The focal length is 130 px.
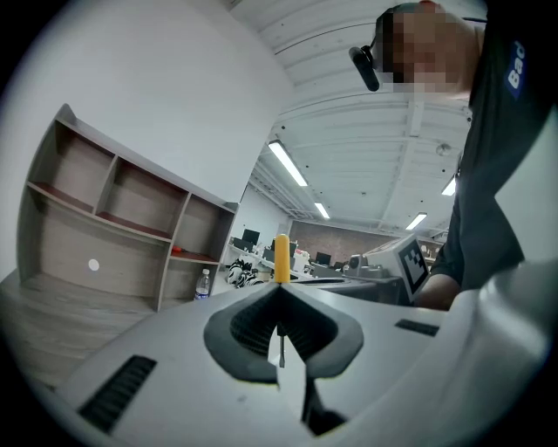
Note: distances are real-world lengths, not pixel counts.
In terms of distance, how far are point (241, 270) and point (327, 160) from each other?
298.4cm

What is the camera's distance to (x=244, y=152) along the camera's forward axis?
807 millimetres

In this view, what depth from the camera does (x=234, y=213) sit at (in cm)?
65.9

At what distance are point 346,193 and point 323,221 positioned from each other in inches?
83.22

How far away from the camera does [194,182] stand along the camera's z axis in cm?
58.0

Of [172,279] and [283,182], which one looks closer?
[172,279]

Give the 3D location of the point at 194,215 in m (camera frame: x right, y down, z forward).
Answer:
(-0.424, -0.037, 0.588)

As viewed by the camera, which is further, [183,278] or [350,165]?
[350,165]

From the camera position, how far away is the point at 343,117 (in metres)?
1.438

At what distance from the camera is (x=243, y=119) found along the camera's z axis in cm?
74.1

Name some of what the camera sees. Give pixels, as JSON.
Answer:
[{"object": "yellow handle", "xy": [282, 257]}]

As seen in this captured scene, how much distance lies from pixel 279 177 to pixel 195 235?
10.686 feet

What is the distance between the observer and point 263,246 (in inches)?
133.33

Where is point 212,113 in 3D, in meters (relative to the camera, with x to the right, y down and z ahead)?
(-0.379, -0.611, 0.563)

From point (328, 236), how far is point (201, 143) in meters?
5.257

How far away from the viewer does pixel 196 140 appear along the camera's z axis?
21.28 inches

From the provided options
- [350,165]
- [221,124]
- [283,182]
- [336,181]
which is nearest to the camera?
[221,124]

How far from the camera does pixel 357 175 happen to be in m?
2.530
